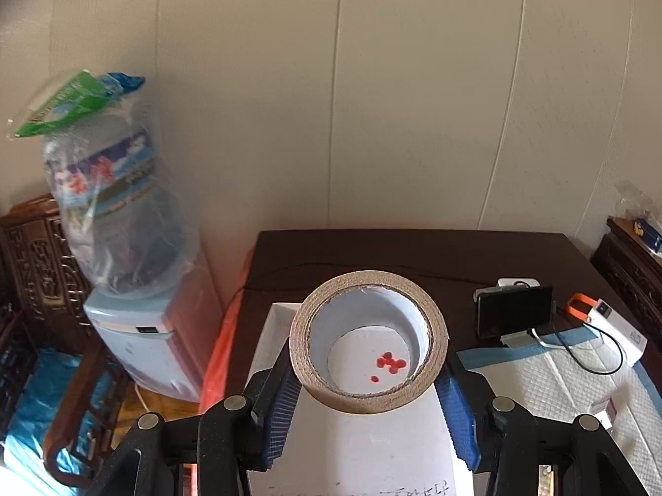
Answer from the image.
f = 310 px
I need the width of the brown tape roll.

I'd estimate 53 mm.

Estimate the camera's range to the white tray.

Looks like 279 mm.

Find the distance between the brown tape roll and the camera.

It's about 116 mm away.

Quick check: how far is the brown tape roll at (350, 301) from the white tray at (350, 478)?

About 267 mm.

